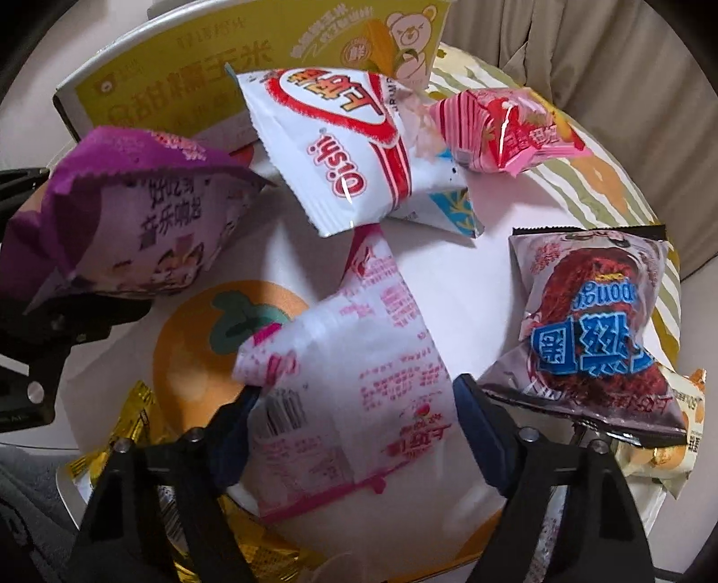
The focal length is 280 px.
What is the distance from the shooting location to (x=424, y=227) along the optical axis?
15.8 cm

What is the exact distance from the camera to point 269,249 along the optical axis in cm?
14.7

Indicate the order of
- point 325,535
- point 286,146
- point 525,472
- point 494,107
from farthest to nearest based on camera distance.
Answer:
point 494,107 → point 325,535 → point 286,146 → point 525,472

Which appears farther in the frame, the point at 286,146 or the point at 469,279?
the point at 469,279

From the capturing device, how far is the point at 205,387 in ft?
0.39

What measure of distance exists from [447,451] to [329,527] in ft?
0.23

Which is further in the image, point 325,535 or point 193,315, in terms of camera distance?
point 193,315

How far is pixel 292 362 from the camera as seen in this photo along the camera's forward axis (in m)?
0.09

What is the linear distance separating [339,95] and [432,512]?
0.19 m

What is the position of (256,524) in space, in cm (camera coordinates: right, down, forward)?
(-5.1, 10.8, 9.7)

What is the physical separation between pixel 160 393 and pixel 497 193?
0.834 ft

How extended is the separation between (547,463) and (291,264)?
0.471 feet

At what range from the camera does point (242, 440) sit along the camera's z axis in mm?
84

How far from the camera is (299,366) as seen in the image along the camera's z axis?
89 millimetres

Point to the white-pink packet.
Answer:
[359, 395]

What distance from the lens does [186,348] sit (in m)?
0.12

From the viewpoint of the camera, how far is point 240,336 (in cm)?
13.0

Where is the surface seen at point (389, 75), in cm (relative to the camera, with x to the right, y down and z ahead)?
(2.6, -20.4, 18.2)
